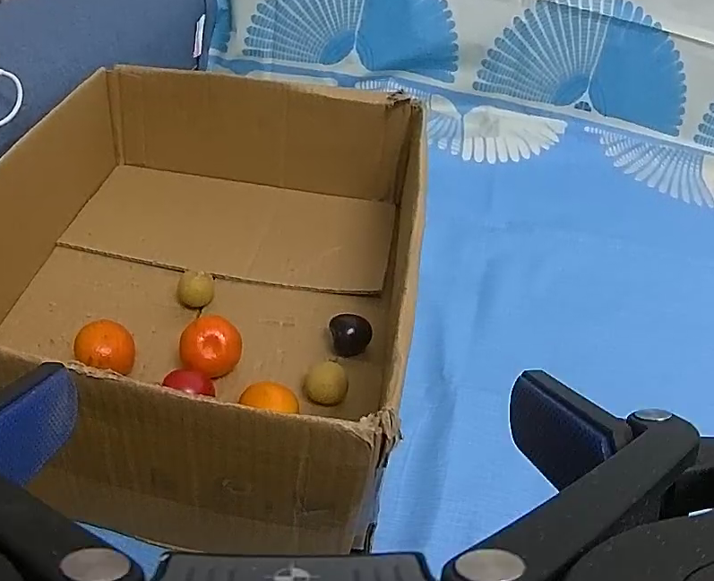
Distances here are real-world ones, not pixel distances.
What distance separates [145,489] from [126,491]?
0.046 feet

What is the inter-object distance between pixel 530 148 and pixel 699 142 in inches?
9.90

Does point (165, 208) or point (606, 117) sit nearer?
point (165, 208)

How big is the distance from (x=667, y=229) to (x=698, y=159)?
18.3cm

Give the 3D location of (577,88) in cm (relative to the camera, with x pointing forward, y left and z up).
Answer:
(77.9, -27.9, 24.4)

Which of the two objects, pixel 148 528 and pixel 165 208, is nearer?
pixel 148 528

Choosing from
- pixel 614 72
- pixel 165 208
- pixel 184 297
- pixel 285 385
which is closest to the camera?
pixel 285 385

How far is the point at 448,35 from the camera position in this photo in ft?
2.553

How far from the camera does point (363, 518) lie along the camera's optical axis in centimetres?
32.1

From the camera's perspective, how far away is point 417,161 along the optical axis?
0.472 meters

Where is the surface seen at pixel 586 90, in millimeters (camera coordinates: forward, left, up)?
(779, -291, 242)

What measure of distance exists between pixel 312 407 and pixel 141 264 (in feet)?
0.625

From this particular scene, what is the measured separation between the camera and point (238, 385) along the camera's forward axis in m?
0.422

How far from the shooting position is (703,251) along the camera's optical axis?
61.2 cm

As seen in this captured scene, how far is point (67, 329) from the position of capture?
0.439 metres

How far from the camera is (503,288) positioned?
1.845ft

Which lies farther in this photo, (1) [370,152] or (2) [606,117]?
(2) [606,117]

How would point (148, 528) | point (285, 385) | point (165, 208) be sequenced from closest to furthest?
1. point (148, 528)
2. point (285, 385)
3. point (165, 208)

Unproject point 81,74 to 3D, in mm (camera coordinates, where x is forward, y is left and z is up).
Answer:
(560, 253, 196)

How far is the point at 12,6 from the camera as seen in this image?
1.943 ft

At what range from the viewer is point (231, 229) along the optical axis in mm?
548

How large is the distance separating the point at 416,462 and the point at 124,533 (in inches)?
7.24

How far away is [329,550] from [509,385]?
7.76 inches
